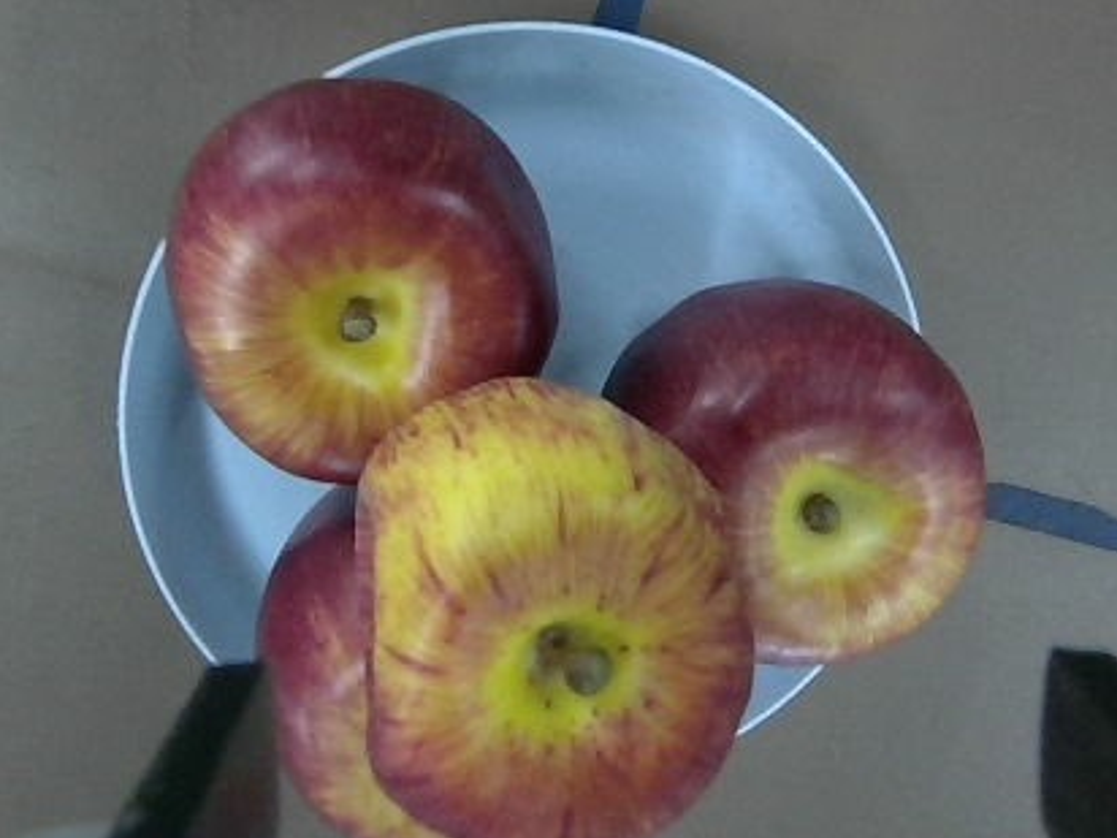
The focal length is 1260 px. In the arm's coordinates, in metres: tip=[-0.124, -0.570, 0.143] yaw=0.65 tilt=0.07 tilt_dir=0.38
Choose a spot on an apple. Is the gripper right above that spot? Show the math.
Apple: at (833, 432)
Where the gripper would land: (634, 626)
Offset right in the picture ≈ 0.044 m
Offset up in the picture ≈ 0.010 m
Picture right, in the arm's axes = (cos(yaw), sin(yaw)) = (cos(0.65), sin(0.65)) = (0.796, 0.605)
Picture up, in the arm's axes = (-sin(yaw), cos(yaw)) = (-0.605, 0.796)
Move = offset right × picture right + offset up × picture up = 0.044 × (0.796, 0.605) + 0.010 × (-0.605, 0.796) = (0.029, 0.035) m
Target = tip + move = (-0.124, -0.570) + (0.029, 0.035) = (-0.095, -0.535) m
Length of the move = √(0.029² + 0.035²) = 0.045 m
Lined up (within 0.02 m)? 0.045 ≥ 0.02, so no
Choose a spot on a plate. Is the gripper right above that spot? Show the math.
Plate: at (676, 177)
Where the gripper would land: (634, 626)
Offset right in the picture ≈ 0.025 m
Offset up in the picture ≈ 0.054 m
Picture right, in the arm's axes = (cos(yaw), sin(yaw)) = (cos(0.65), sin(0.65)) = (0.796, 0.605)
Picture up, in the arm's axes = (-sin(yaw), cos(yaw)) = (-0.605, 0.796)
Move = offset right × picture right + offset up × picture up = 0.025 × (0.796, 0.605) + 0.054 × (-0.605, 0.796) = (-0.013, 0.058) m
Target = tip + move = (-0.124, -0.570) + (-0.013, 0.058) = (-0.137, -0.512) m
Length of the move = √((-0.013)² + 0.058²) = 0.059 m
Lined up (within 0.02 m)? 0.059 ≥ 0.02, so no
